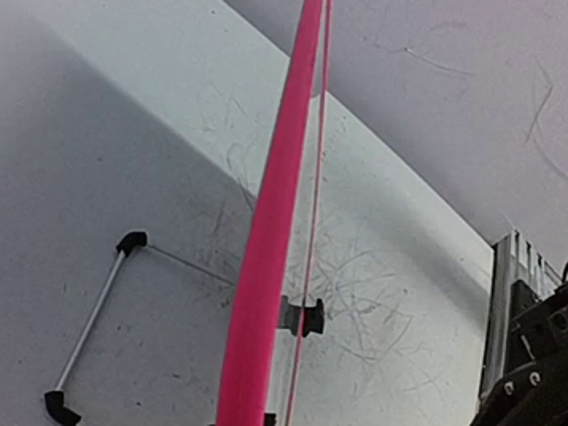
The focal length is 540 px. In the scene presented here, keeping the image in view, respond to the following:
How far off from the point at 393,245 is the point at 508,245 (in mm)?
247

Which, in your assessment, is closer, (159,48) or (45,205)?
(45,205)

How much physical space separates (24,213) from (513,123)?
23.76 inches

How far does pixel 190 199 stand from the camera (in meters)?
0.450

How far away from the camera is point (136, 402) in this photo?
31.8 cm

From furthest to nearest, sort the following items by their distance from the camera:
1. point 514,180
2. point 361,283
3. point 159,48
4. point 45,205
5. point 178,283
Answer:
point 514,180
point 159,48
point 361,283
point 178,283
point 45,205

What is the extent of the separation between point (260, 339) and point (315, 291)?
0.406 m

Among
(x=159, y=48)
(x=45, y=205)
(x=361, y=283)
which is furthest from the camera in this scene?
(x=159, y=48)

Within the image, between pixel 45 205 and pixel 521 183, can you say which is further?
pixel 521 183

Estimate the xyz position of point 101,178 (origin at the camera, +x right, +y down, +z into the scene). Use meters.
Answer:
(-0.142, -0.026, 0.404)

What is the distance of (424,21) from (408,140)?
0.167 m

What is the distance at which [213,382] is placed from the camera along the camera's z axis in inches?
14.19

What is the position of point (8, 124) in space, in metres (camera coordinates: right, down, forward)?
(-0.212, -0.066, 0.376)

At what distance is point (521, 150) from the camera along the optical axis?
0.692 m

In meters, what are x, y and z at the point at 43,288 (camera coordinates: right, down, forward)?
(-0.153, 0.050, 0.323)

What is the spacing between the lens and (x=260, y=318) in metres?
0.074

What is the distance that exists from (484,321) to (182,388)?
408mm

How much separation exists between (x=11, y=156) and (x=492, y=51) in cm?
57.5

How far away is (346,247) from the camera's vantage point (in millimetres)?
536

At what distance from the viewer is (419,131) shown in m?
0.732

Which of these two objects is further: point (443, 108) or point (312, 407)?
point (443, 108)

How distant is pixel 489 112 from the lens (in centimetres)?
68.4

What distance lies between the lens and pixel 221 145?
0.516 m
